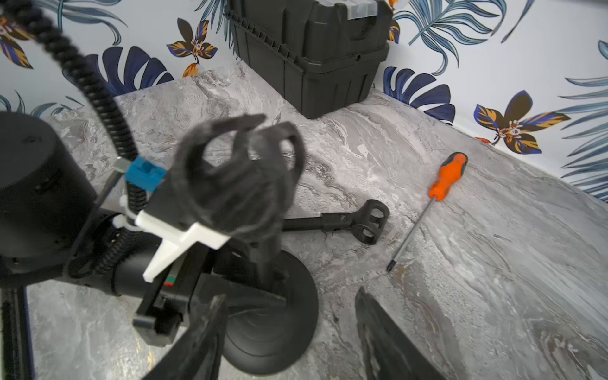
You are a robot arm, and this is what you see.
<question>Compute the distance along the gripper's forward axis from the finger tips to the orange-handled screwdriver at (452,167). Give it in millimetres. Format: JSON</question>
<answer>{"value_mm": 265}</answer>
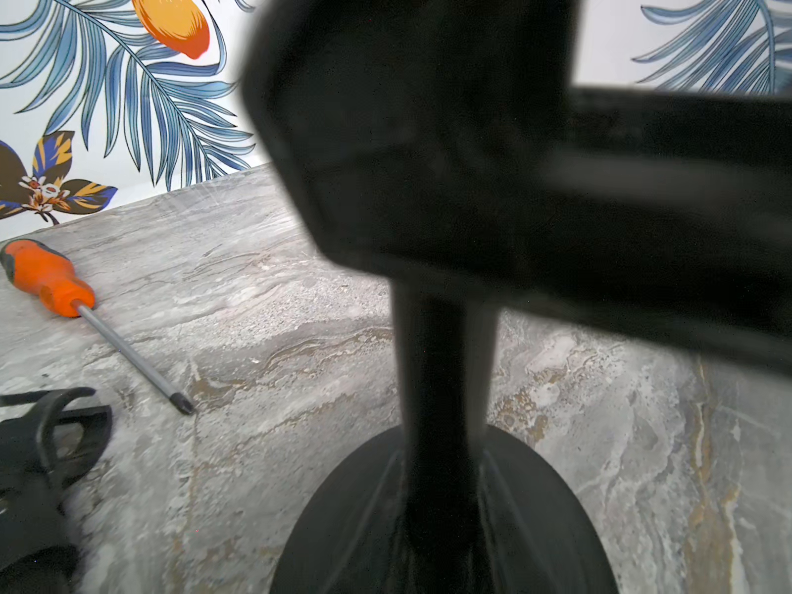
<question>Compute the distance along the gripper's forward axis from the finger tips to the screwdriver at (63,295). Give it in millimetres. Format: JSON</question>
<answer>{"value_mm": 134}</answer>
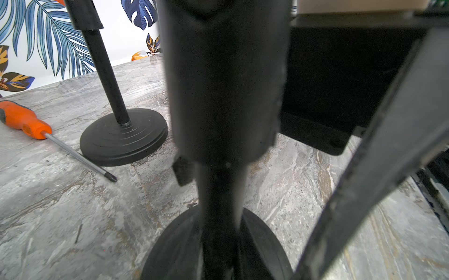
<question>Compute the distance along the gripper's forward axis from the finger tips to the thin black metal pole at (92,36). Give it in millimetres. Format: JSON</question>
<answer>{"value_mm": 121}</answer>
